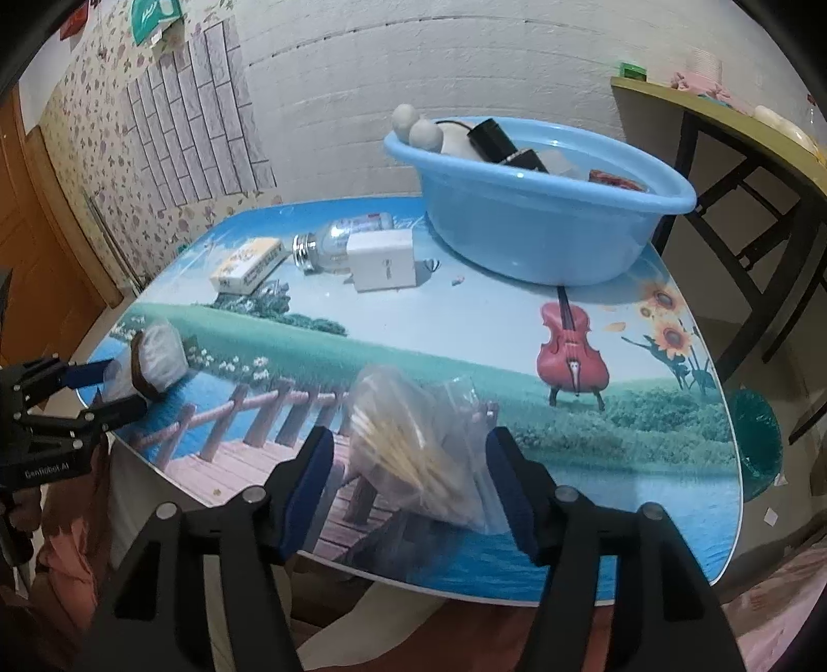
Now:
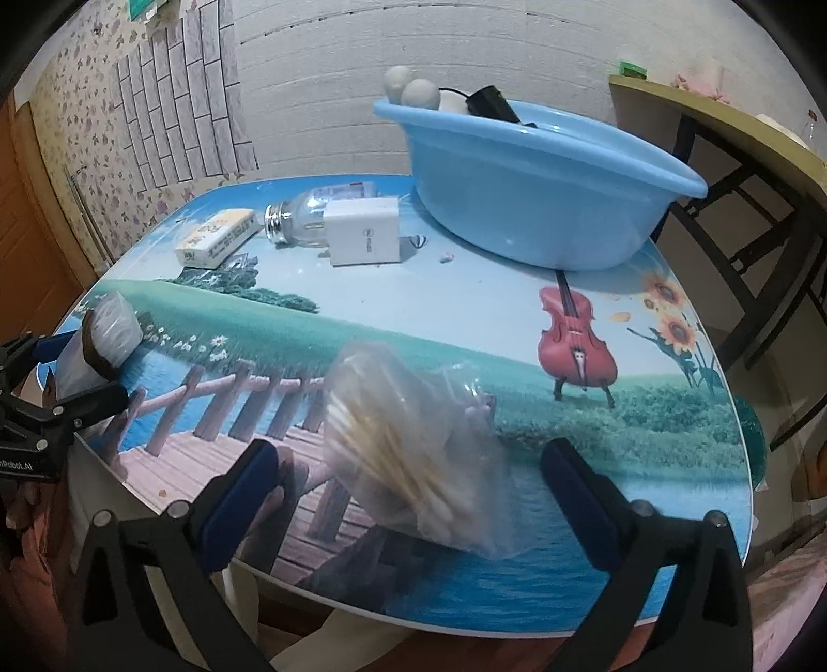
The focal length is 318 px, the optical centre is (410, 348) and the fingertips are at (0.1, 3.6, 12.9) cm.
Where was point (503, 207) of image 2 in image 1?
[505, 235]
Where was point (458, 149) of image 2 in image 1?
[462, 186]
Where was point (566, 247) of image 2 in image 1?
[563, 266]
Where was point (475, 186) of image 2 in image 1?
[480, 218]
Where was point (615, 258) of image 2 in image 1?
[611, 272]
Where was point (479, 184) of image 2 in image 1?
[482, 216]
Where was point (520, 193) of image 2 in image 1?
[519, 223]
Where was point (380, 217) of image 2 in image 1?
[396, 249]
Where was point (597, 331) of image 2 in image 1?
[592, 341]
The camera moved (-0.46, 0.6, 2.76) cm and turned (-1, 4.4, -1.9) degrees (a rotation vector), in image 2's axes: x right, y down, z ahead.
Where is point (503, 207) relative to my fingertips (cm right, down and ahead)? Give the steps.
In image 1: (505, 235)
Lens distortion: too large to triangulate
Depth ≈ 15.7 cm
Right of the camera ≈ 5.1 cm
Down from the camera ≈ -7.7 cm
Offset = (right, down, depth) - fingertips = (5.1, -7.7, 15.7) - (0.1, 3.6, 12.9) = (5.0, -11.3, 2.8) cm
Would closing now pinch that exact spot? no
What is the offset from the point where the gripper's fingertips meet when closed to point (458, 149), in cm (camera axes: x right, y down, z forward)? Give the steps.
In image 1: (462, 186)
Lens distortion: too large to triangulate
Depth ≈ 13.7 cm
Right of the camera ≈ 2.5 cm
Down from the camera ≈ -10.1 cm
Offset = (right, down, depth) - fingertips = (2.5, -10.1, 13.7) - (0.1, 3.6, 12.9) = (2.4, -13.7, 0.8) cm
Would closing now pinch that exact spot? no
